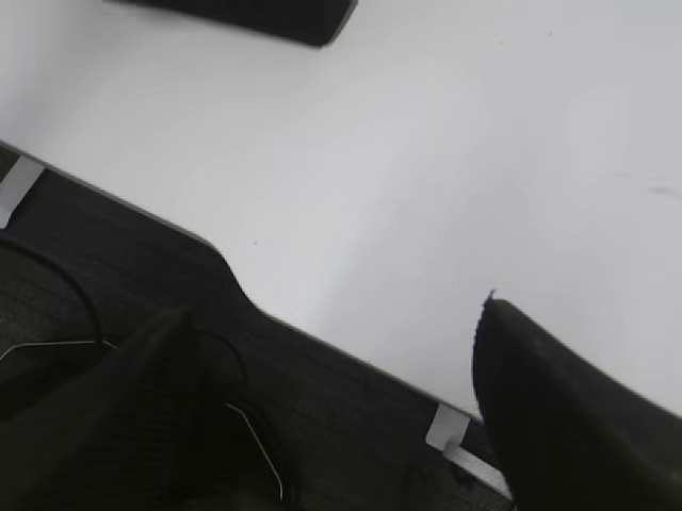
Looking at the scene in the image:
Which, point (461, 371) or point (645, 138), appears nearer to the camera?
point (461, 371)

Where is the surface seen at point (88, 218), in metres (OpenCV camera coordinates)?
(-0.519, -0.036, 1.073)

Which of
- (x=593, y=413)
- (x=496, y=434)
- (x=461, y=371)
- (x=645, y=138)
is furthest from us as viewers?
(x=645, y=138)

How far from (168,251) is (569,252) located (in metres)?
0.868

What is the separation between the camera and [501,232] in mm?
332

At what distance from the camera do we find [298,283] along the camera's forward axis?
1.062 feet

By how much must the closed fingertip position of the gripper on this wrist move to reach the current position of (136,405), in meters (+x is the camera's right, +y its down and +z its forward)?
(-0.033, 0.003, -0.033)

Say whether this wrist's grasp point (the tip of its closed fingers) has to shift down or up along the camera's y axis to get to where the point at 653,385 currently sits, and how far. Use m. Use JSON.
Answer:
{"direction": "down", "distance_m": 0.061}

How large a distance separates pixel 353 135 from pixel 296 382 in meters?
0.684

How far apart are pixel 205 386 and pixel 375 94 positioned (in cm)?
69.0

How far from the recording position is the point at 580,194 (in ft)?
1.113

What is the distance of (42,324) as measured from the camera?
39.08 inches

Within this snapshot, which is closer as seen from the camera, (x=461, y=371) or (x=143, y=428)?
(x=143, y=428)

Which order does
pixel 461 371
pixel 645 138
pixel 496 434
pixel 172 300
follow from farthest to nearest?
pixel 172 300 → pixel 645 138 → pixel 461 371 → pixel 496 434

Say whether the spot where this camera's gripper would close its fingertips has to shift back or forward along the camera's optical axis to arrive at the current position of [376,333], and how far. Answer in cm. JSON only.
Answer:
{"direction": "forward", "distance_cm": 19.3}

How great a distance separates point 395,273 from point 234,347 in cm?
70.5

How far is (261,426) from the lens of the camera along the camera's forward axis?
877 millimetres

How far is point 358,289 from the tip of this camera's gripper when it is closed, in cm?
20.2

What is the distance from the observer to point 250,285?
32.4cm

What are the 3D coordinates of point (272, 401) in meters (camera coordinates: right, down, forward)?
(-0.127, 0.296, 0.935)

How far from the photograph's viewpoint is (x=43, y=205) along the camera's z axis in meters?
1.086

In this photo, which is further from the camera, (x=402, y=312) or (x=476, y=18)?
(x=476, y=18)

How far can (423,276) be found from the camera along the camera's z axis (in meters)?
0.324

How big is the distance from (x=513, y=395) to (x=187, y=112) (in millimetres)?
317

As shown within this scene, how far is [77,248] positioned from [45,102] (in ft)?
2.529

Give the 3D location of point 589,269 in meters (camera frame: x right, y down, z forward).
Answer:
(0.152, 0.021, 0.324)

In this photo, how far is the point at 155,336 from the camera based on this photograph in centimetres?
9.9
